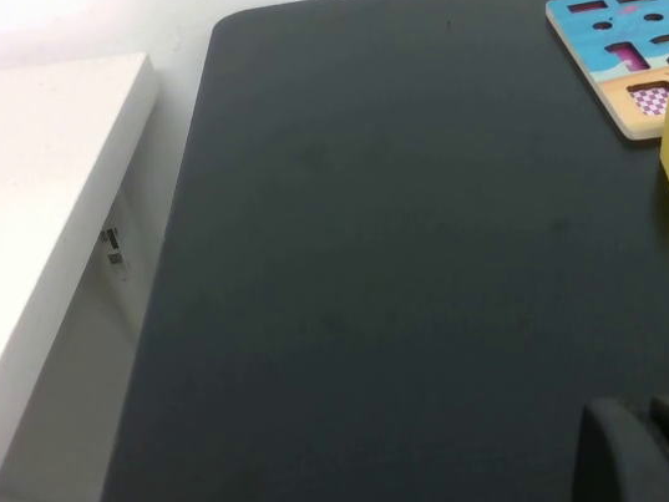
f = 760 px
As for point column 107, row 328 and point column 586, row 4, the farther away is point column 107, row 328.
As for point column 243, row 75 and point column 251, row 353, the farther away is point column 243, row 75.
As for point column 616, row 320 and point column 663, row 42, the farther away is point column 663, row 42.
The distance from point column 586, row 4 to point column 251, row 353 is 37.6 centimeters.
